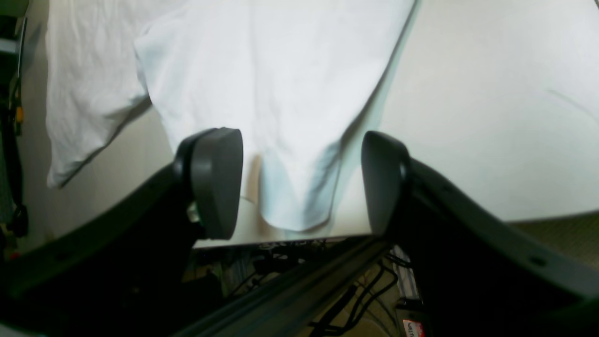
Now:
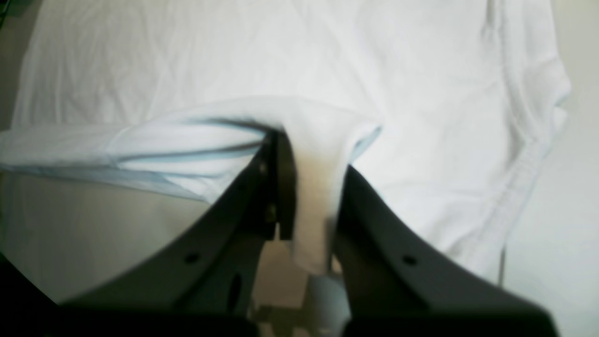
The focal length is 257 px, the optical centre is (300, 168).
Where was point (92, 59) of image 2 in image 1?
[59, 13]
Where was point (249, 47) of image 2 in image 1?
out of view
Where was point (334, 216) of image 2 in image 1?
moved
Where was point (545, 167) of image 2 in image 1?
out of view
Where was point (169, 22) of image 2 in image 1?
out of view
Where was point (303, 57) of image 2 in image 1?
out of view
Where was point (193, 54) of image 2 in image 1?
out of view
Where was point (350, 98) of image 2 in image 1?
out of view
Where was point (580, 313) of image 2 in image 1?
out of view
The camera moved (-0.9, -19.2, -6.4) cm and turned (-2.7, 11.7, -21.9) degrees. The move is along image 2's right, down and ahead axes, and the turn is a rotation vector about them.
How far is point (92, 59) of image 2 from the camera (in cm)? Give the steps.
In image 1: (59, 13)
Lens distortion: small
Corrected for the turn = (59, 13) rotated by (2.7, -11.7, 21.9) degrees = (32, -157)
Shift in y = -157 - 59 = -216 px
Pixels from centre = -157 - 168 = -325 px
Depth = (focal length · move down - pixels from centre · move ahead) / shift = (257 · (-19.2) - (-325) · (-6.4)) / (-216) = (-4934.4 - 2080) / (-216) = -7014.4 / (-216) = 32.5 cm
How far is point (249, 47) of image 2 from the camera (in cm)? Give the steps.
In image 1: out of view, so can't triangulate
Depth ≈ 22.8 cm
